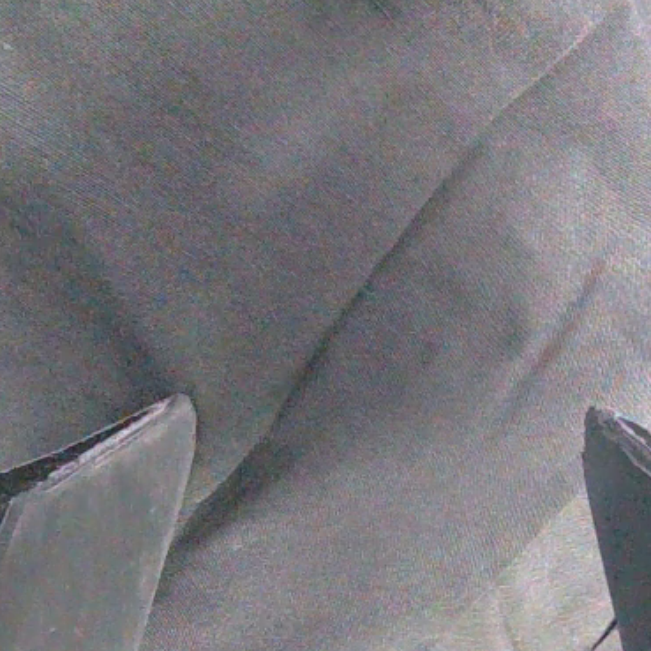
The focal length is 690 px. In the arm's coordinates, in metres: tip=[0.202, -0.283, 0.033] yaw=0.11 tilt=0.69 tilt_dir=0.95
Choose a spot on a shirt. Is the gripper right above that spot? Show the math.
Shirt: at (380, 173)
Spot straight below the gripper: (358, 392)
Error right in the picture ~ 0.007 m
Error up in the picture ~ 0.048 m
Picture right, in the arm's axes = (cos(yaw), sin(yaw)) = (cos(0.11), sin(0.11)) = (0.994, 0.110)
Picture up, in the arm's axes = (-sin(yaw), cos(yaw)) = (-0.110, 0.994)
Move = error right * picture right + error up * picture up = 0.007 * (0.994, 0.110) + 0.048 * (-0.110, 0.994) = (0.002, 0.048) m
Target = tip + move = (0.202, -0.283) + (0.002, 0.048) = (0.204, -0.235) m
Distance to move = sqrt(0.002**2 + 0.048**2) = 0.048 m
Lined up (within 0.02 m)? 0.048 >= 0.02, so no
